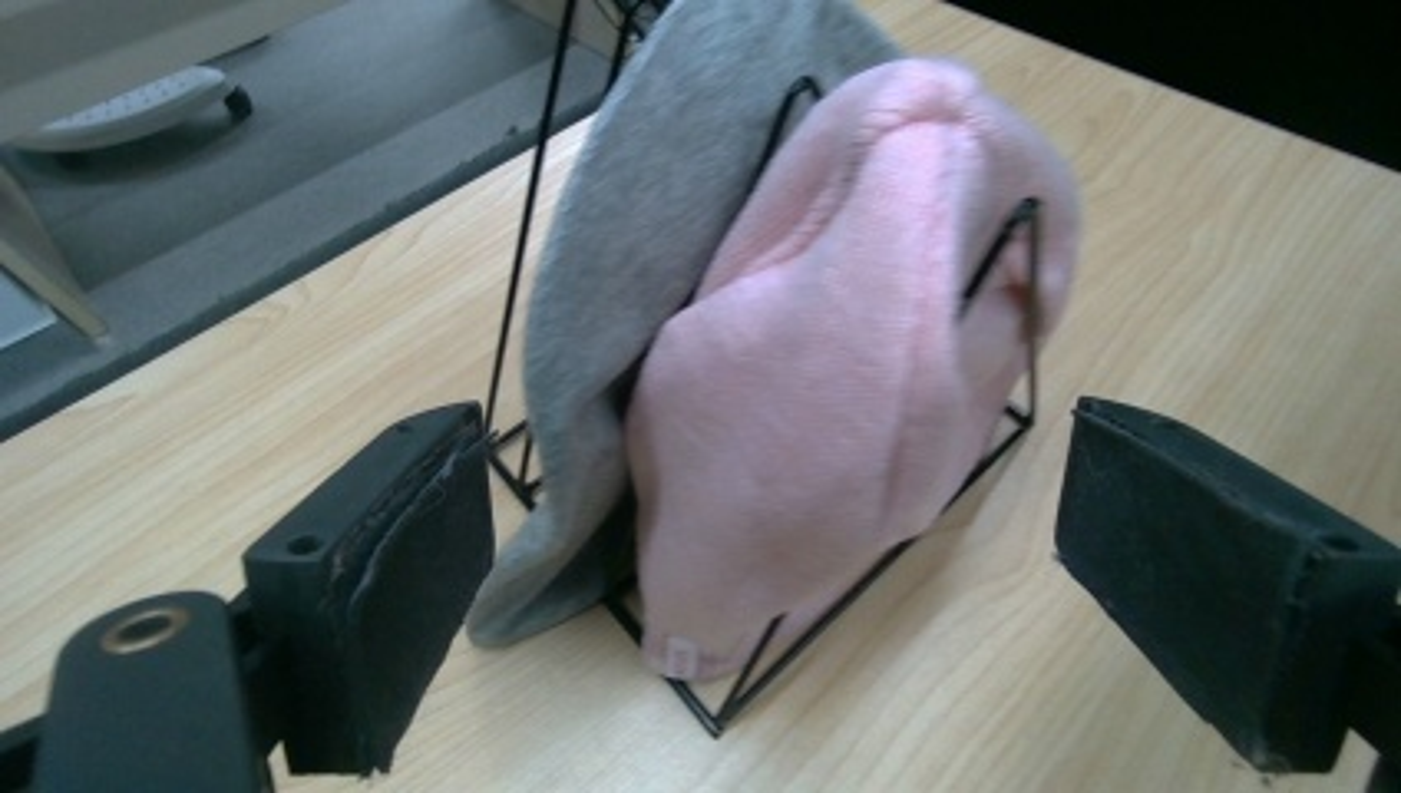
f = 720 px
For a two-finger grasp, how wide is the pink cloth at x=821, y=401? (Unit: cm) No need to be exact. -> about 7 centimetres
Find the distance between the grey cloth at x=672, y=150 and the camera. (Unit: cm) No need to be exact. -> about 17 centimetres
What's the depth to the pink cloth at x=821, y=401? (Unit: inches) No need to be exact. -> about 6 inches
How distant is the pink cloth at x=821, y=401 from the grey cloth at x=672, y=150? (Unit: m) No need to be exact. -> about 0.07 metres
